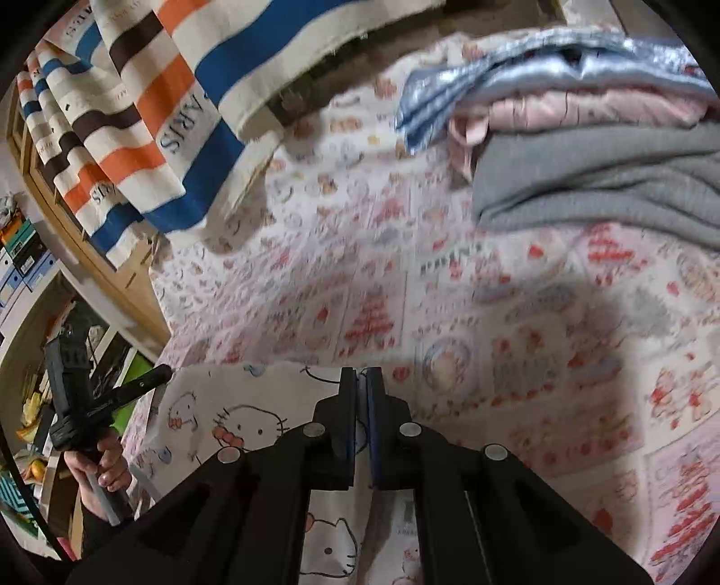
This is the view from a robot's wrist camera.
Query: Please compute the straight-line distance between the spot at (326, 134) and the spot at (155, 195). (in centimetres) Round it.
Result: approx. 30 cm
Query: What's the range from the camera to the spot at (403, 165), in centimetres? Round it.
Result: approx. 35 cm
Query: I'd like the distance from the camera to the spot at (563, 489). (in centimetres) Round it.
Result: approx. 7 cm
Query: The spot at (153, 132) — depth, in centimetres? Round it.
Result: approx. 26 cm
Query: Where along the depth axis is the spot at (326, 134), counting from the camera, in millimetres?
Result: approx. 333 mm
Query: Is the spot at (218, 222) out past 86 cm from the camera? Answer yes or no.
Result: no
